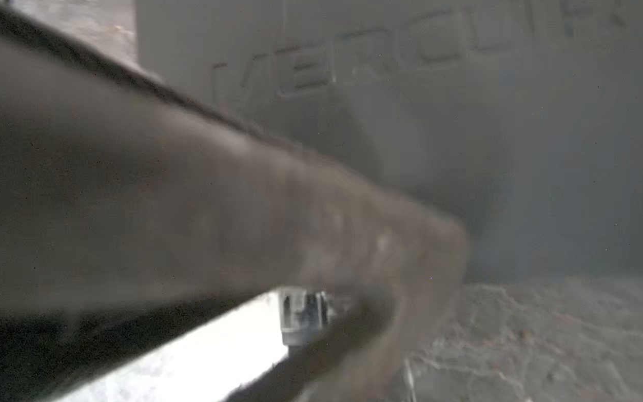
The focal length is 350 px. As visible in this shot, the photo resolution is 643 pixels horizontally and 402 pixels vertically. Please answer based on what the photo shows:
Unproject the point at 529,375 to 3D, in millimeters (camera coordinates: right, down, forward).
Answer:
(54, 42, 93)

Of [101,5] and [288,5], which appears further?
[101,5]

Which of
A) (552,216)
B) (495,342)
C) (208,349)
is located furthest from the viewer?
(208,349)

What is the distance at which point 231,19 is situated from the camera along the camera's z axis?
95 millimetres

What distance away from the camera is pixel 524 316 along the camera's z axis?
93 millimetres

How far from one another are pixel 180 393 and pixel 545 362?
0.363 ft

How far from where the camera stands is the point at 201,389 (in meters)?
0.117

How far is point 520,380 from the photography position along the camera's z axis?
93 millimetres

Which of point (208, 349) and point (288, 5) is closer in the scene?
point (288, 5)

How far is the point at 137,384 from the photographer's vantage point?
0.124 metres

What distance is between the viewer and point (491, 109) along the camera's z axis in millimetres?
79

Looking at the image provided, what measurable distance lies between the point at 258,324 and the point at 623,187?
0.325 ft

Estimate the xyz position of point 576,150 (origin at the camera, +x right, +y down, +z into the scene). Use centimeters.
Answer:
(5.4, -1.0, 7.4)

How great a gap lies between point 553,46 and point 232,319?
112 mm

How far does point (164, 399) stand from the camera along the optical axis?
0.121 meters

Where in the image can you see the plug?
[304, 314]

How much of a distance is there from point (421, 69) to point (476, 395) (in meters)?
0.081

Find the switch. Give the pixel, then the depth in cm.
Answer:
(535, 113), 7.7 cm

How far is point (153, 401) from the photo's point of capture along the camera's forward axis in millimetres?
122
